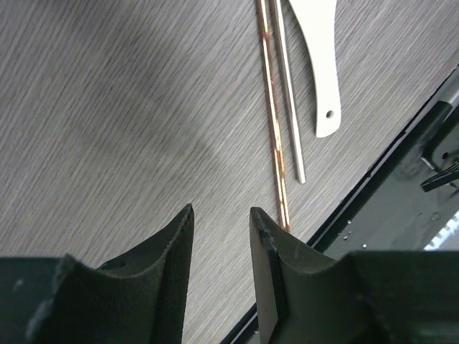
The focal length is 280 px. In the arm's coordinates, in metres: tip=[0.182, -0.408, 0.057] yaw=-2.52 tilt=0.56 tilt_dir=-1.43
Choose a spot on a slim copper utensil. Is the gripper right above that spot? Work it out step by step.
Slim copper utensil: at (281, 179)
Going straight down, the gripper lands at: (207, 178)
Offset right in the image: about 0.054 m
Offset up in the image: about -0.007 m
Image right, in the arm's axes = (cos(yaw), sin(yaw)) = (cos(-2.52), sin(-2.52)) = (-0.813, -0.582)
Image up, in the arm's axes = (-sin(yaw), cos(yaw)) = (0.582, -0.813)
Move = offset right * image right + offset up * image up = 0.054 * (-0.813, -0.582) + (-0.007) * (0.582, -0.813) = (-0.048, -0.026) m
Goal = tip + move = (0.182, -0.408) + (-0.048, -0.026) = (0.134, -0.434) m
Distance to move = sqrt((-0.048)^2 + (-0.026)^2) = 0.055 m
Lined up (within 0.02 m)? 0.055 >= 0.02, so no
